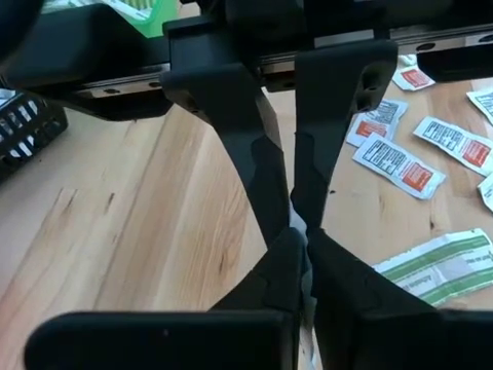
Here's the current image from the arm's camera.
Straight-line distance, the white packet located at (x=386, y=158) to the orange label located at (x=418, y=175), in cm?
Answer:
2.5
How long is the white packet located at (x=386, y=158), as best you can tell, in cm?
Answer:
6.1
